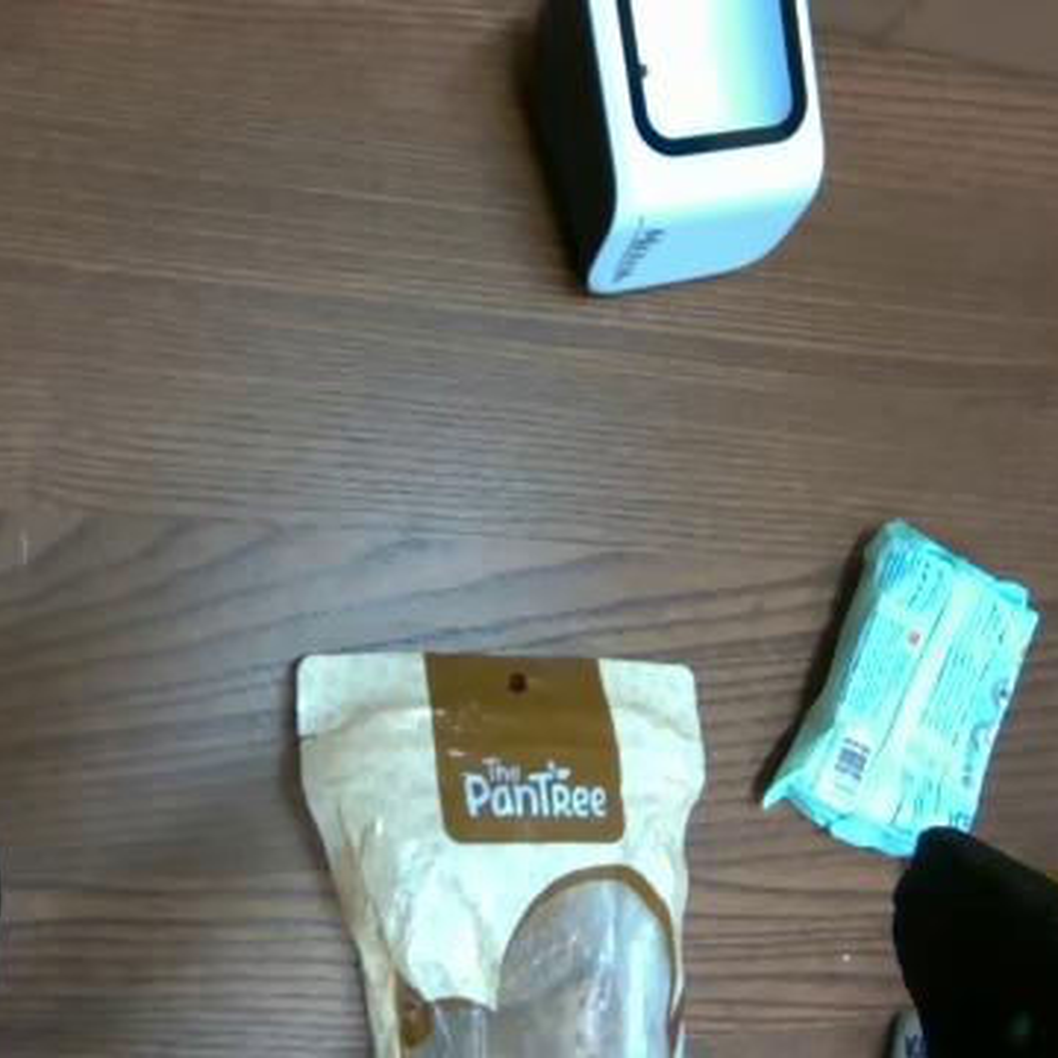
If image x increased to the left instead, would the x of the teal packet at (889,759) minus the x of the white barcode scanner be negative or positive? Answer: Negative
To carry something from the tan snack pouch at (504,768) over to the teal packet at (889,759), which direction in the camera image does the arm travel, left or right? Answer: Right
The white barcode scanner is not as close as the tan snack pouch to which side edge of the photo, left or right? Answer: Left
